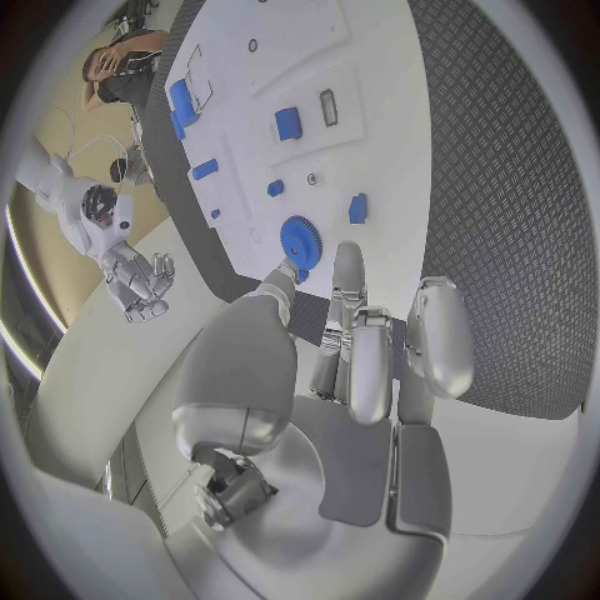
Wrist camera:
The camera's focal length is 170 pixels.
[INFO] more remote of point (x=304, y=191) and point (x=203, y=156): point (x=203, y=156)
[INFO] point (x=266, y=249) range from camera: 27.8 cm
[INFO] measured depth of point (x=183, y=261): 113.0 cm
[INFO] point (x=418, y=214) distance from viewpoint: 12.0 cm
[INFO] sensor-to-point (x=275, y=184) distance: 17.9 cm
